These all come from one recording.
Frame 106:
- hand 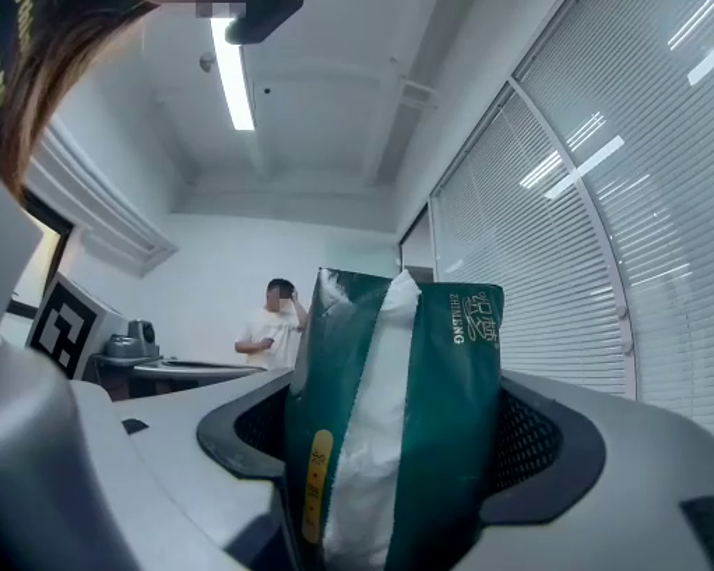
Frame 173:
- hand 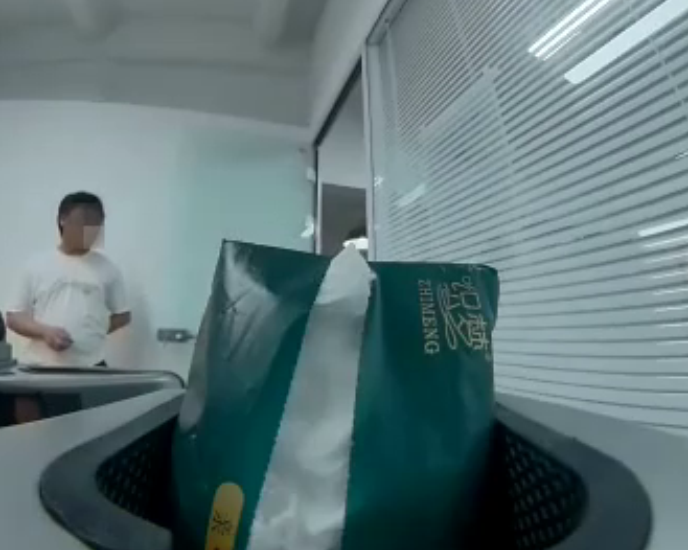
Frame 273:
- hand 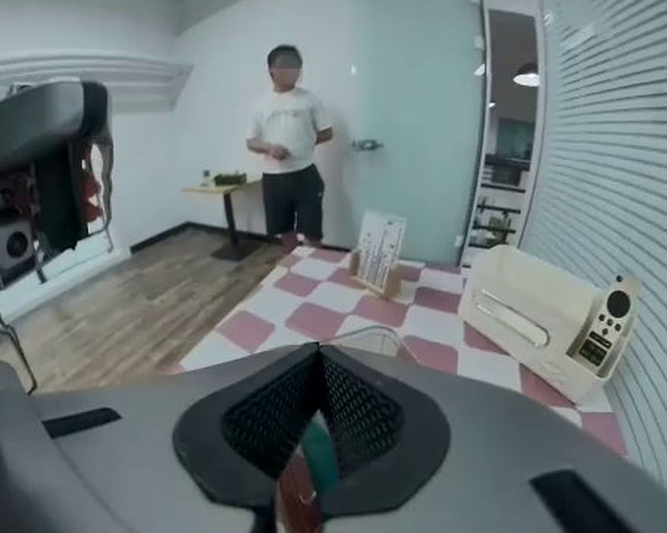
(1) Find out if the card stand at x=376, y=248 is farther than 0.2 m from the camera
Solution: Yes.
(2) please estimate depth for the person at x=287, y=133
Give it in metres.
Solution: 1.18
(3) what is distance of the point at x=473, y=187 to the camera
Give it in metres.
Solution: 1.44
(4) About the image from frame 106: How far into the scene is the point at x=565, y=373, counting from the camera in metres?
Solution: 0.47
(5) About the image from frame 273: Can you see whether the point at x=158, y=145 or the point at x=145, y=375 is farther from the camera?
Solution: point at x=158, y=145
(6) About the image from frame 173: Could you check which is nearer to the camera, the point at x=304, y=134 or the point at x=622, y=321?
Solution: point at x=622, y=321
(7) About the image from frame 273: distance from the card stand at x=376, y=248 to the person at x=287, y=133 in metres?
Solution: 1.13
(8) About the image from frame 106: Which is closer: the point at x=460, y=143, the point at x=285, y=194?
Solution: point at x=460, y=143
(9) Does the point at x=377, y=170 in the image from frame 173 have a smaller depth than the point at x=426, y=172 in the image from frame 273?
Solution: Yes.
